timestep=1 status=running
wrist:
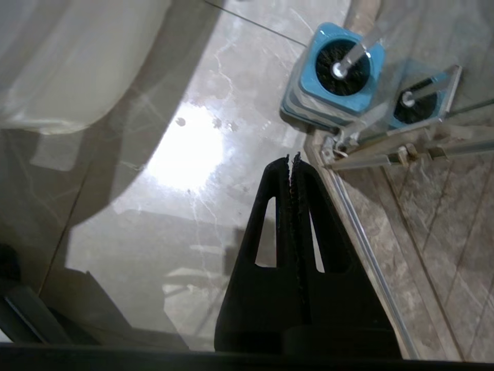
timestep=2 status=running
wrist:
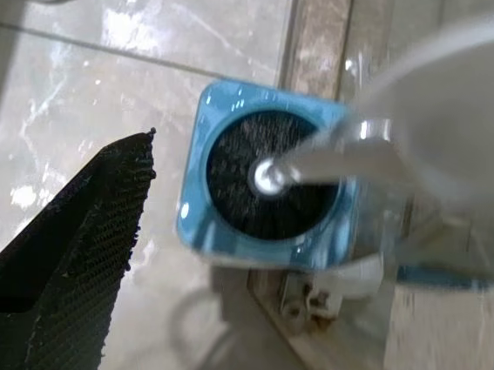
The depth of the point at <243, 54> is 0.511 meters.
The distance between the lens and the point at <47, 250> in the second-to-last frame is 0.570 meters.
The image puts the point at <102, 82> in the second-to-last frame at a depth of 0.531 meters.
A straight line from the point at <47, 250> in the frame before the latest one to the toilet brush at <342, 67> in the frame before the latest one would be 0.555 meters long.
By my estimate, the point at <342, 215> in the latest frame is 0.332 meters from the camera.
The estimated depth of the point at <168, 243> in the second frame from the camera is 0.493 meters.
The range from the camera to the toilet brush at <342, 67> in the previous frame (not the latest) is 0.433 meters.
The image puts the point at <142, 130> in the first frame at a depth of 0.582 meters.
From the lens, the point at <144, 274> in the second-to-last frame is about 0.584 meters away.
